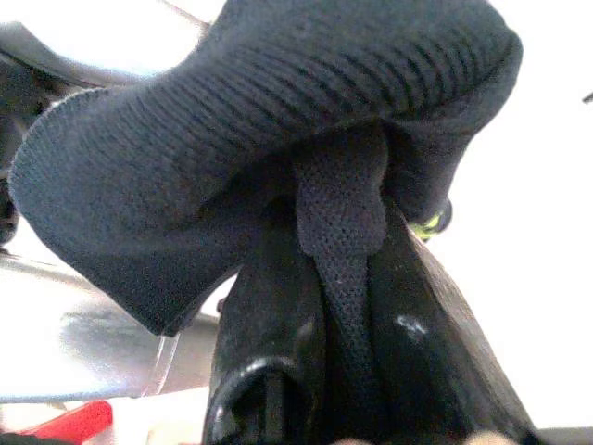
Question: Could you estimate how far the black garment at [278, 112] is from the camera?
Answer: Around 5.3 cm

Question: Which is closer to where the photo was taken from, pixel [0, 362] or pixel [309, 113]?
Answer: Pixel [309, 113]

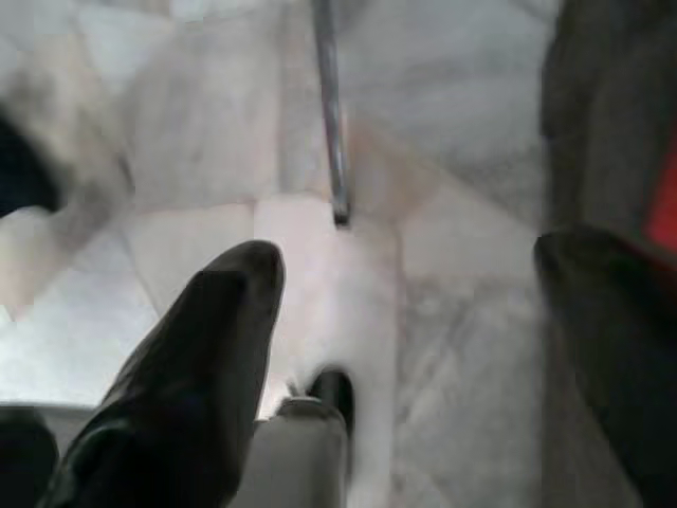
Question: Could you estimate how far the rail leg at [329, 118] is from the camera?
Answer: Around 64.4 cm

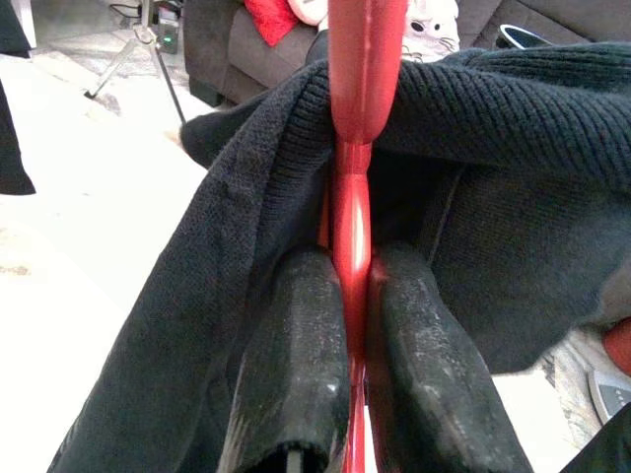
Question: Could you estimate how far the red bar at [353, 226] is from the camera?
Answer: Around 8.7 cm

